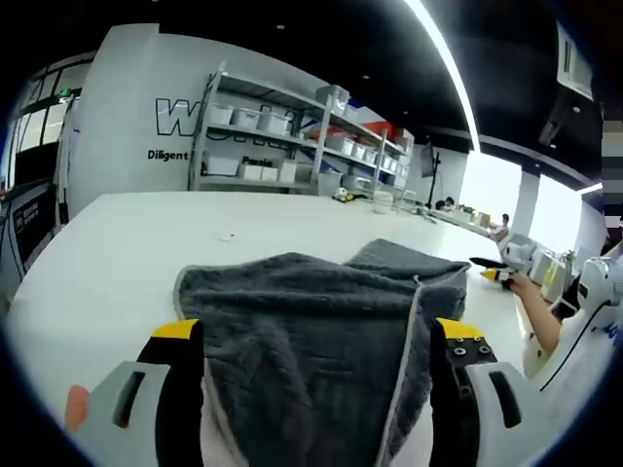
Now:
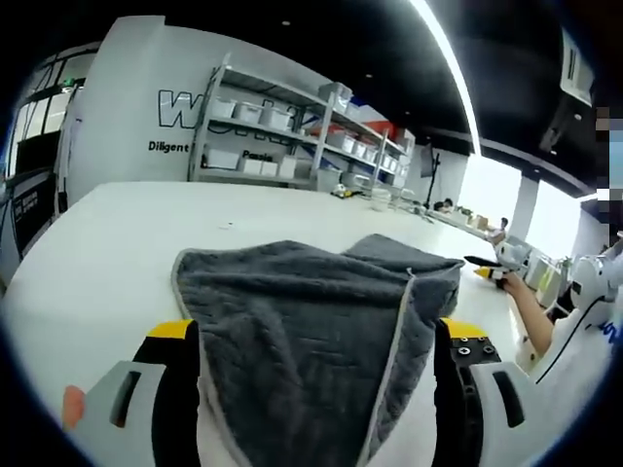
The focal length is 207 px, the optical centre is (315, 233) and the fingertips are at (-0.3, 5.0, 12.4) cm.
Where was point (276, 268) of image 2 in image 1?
[282, 283]
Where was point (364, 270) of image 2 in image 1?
[371, 282]
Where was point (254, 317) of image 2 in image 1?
[261, 338]
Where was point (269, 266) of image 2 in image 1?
[273, 281]
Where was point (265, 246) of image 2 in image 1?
[269, 260]
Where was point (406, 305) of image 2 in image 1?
[415, 316]
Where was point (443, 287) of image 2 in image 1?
[451, 295]
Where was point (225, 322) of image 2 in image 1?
[230, 345]
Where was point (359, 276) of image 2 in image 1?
[366, 288]
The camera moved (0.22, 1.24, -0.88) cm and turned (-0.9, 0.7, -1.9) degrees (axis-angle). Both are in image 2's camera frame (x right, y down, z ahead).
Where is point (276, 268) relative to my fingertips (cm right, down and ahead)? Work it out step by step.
Match in image 1: (282, 283)
Lens distortion: small
With the camera's turn undone = (282, 283) rotated by (0.9, -0.7, 1.9) degrees = (278, 279)
Disparity in y = 279 − 268 = 11 px
Pixels from centre = 279 − 233 = 46 px
Depth = (focal length × move down − pixels from centre × move ahead) / disparity = (207 × 1.24 − 46 × (-0.88)) / 11 = (256.68 − (-40.48)) / 11 = 297.16 / 11 = 27.0 cm
Right of the camera ≈ -5.2 cm
Down from the camera ≈ 4.7 cm
From the fingertips = (right, down, depth) − fingertips = (-5.2, 4.7, 27.0) − (-0.3, 5.0, 12.4) = (-4.9, -0.3, 14.6) cm
Between the fingers? no
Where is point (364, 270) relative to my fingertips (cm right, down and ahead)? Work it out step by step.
Match in image 1: (371, 282)
Lens distortion: small
With the camera's turn undone = (371, 282) rotated by (0.9, -0.7, 1.9) degrees = (367, 280)
Disparity in y = 280 − 270 = 10 px
Pixels from centre = 280 − 233 = 47 px
Depth = (focal length × move down − pixels from centre × move ahead) / disparity = (207 × 1.24 − 47 × (-0.88)) / 10 = (256.68 − (-41.36)) / 10 = 298.04 / 10 = 29.8 cm
Right of the camera ≈ 7.3 cm
Down from the camera ≈ 5.6 cm
From the fingertips = (right, down, depth) − fingertips = (7.3, 5.6, 29.8) − (-0.3, 5.0, 12.4) = (7.6, 0.6, 17.4) cm
Between the fingers? no
